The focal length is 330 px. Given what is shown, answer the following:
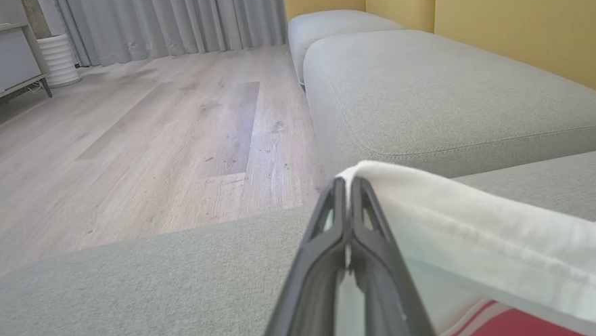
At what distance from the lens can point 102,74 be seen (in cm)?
297.3

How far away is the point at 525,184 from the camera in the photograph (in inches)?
12.37

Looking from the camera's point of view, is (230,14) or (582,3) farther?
(230,14)

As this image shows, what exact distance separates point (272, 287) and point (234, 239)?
0.085m

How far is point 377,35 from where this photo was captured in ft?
4.023

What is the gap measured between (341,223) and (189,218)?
38.33 inches

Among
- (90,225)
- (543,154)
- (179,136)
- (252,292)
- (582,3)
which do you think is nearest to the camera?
(252,292)

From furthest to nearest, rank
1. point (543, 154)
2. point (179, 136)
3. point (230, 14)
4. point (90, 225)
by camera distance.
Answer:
1. point (230, 14)
2. point (179, 136)
3. point (90, 225)
4. point (543, 154)

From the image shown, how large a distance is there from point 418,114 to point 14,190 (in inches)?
57.20

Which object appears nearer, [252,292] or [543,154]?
[252,292]

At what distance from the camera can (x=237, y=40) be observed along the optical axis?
3.380m

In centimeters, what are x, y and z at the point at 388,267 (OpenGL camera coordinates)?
(1.9, -2.1, -6.8)

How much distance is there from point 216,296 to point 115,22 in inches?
146.42

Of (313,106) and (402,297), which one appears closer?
(402,297)

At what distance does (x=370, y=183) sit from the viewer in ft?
0.313

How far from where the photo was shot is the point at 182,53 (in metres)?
3.430

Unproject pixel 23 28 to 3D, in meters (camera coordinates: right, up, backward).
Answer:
(-1.765, 0.899, -2.291)

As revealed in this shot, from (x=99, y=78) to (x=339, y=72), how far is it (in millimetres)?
2623

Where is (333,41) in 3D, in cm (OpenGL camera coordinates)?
(13.5, 48.4, -124.7)

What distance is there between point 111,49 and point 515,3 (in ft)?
11.586

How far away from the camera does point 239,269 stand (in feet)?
0.911

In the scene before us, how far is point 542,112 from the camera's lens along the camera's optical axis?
50.7cm

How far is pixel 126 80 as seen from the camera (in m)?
2.689
